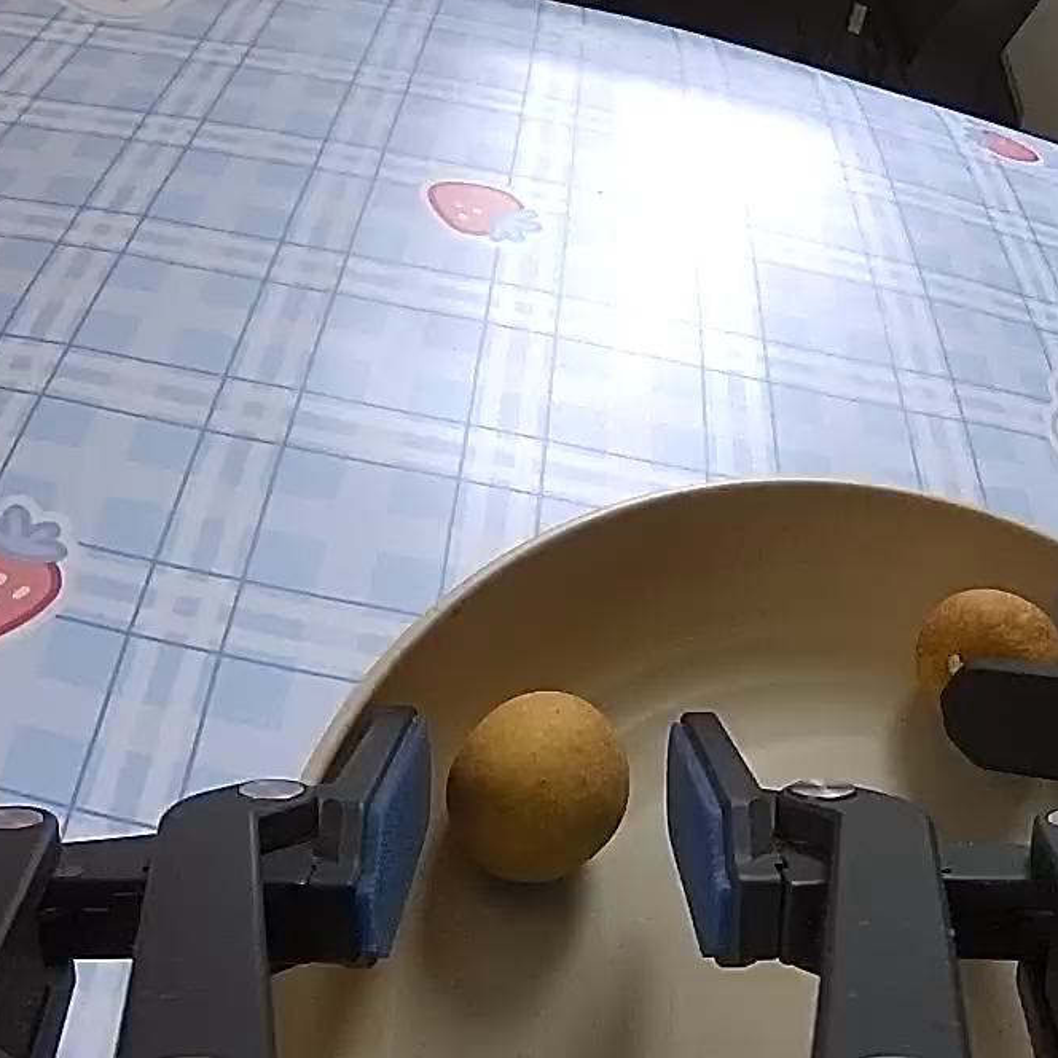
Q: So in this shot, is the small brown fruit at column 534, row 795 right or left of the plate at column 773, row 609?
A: Left.
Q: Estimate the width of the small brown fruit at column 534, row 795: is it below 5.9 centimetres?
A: Yes.
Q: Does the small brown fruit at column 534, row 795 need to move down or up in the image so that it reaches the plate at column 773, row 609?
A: Up.
